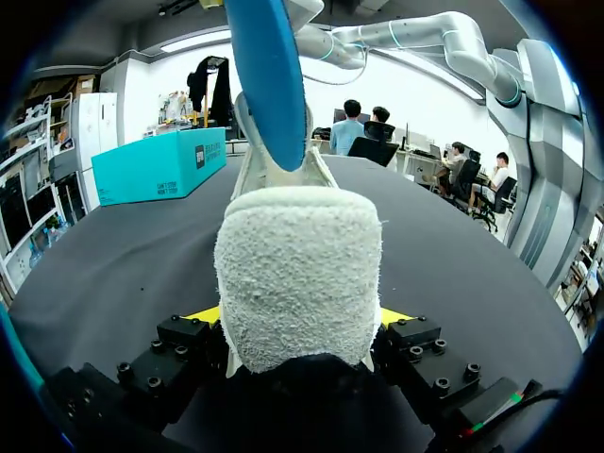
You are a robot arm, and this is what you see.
Q: Compute the depth difference, the spot at (165,93) minus the spot at (437,213). Reply in plain English.
A: Around 181.9 cm deeper.
Q: Estimate depth: the spot at (378,75). Reply in plain English.
A: Roughly 237.4 cm from the viewpoint.
Q: What's the distance to the spot at (176,299) from the camera position? Reply in plain English.
A: Roughly 14.5 cm from the viewpoint.
Q: Estimate the extra distance from the camera to the spot at (163,103) compared with the spot at (413,223). Reply in plain English.
A: 194.1 cm, approximately.
Q: Range to the spot at (461,309)? Reply in plain English.
A: It's roughly 14.1 cm from the lens.
Q: Tell me how far it is between the spot at (176,299) and the spot at (413,223). Reply in plain English.
A: 35.3 cm or so.
Q: For the log: distance between the spot at (437,213) and the spot at (165,93)? Reply in plain English.
A: It comes to 389.5 cm.
